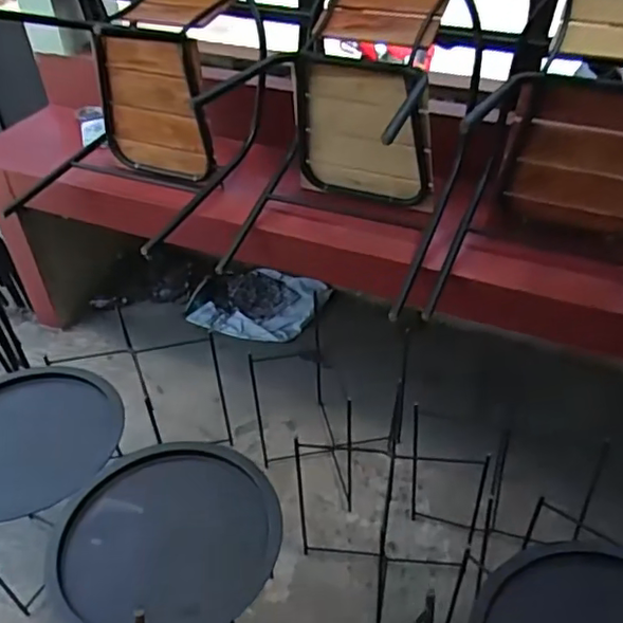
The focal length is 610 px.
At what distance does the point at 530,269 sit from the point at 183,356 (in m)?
1.152

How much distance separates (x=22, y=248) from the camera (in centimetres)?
240.7

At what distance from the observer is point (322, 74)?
1631 mm

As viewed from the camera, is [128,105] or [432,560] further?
[128,105]

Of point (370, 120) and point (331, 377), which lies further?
point (331, 377)

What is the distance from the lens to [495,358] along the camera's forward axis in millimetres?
1886

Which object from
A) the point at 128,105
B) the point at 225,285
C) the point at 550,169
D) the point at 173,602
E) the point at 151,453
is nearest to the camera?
the point at 173,602

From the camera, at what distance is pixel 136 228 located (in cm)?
232.2

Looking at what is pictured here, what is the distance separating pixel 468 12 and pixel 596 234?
2.190 feet

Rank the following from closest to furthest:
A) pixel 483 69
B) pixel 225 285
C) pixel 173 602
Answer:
pixel 173 602
pixel 483 69
pixel 225 285

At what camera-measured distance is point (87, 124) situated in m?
2.245

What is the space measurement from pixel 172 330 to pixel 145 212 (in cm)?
49.6

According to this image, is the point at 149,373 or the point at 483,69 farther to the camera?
the point at 149,373

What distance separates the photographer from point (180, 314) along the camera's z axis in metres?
2.558

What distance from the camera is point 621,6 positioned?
150.4 centimetres

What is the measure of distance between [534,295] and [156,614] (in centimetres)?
130.2

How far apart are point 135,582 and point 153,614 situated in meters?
0.074

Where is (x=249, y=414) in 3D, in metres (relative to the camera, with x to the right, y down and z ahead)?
(-0.216, 0.358, 2.123)

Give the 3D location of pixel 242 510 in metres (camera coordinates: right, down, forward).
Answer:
(-0.151, 0.437, 1.328)

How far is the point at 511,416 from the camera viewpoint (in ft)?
6.127

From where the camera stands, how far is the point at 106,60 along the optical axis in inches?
75.45

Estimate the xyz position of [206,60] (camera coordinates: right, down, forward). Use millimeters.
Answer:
(-370, -884, 2246)

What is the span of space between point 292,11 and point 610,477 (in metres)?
1.785
